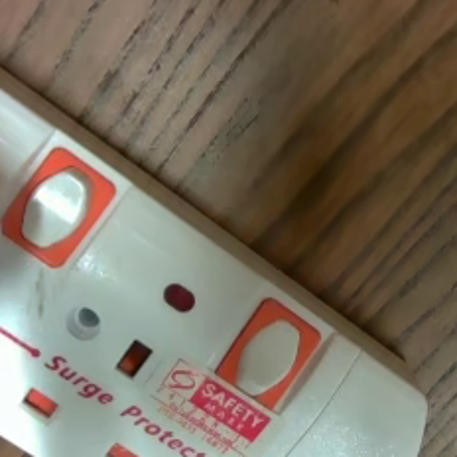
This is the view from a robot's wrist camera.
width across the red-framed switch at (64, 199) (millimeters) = 16
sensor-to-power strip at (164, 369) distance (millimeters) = 139
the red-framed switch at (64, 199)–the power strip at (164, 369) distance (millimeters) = 41
